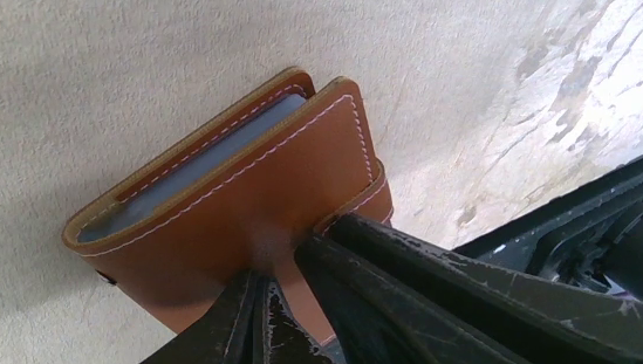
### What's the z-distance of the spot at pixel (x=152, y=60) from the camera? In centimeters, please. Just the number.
10.7

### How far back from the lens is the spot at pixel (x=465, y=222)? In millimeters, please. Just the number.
253

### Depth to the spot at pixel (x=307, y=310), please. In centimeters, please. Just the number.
16.3

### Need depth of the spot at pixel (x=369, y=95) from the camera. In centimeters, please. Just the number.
15.5

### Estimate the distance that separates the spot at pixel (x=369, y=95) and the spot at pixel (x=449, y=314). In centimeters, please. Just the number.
7.2

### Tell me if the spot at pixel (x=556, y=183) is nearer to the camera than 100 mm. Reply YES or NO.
NO

